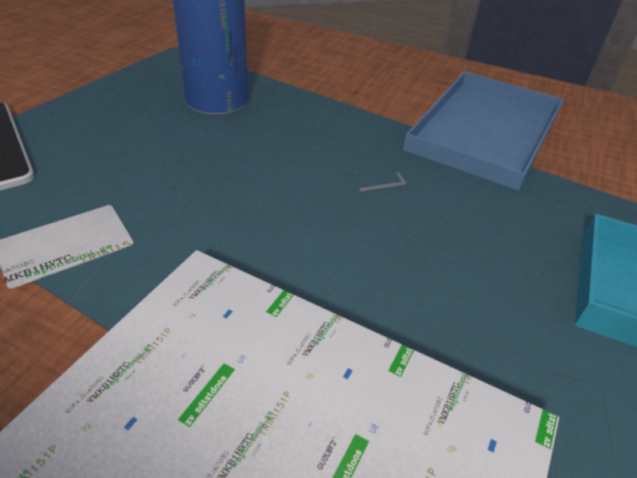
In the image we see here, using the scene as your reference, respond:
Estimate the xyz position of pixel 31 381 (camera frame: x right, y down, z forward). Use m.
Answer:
(-0.167, 0.083, 0.296)

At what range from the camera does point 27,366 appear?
0.303 m

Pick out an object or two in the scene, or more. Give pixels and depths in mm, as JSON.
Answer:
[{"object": "card", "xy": [61, 245], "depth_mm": 374}, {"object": "tray", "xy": [485, 128], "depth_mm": 529}, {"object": "hex key", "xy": [385, 186], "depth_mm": 447}]

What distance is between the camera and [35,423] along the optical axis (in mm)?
250

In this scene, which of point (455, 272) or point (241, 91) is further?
point (241, 91)

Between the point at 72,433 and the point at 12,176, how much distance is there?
26.2 centimetres

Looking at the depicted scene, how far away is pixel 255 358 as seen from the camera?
283 mm

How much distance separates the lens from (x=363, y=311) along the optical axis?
0.345m

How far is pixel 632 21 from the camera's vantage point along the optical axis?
214.3 cm

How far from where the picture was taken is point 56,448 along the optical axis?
241 millimetres

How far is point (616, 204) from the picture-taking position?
0.450 meters

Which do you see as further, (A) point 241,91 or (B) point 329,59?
(B) point 329,59

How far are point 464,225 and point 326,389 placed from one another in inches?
8.12

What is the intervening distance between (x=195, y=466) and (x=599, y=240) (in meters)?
0.346

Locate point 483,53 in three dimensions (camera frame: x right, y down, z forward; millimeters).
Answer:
(667, -748, 2060)

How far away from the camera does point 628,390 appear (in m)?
0.311

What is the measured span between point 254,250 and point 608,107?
46.4cm

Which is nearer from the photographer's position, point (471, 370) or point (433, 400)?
point (433, 400)
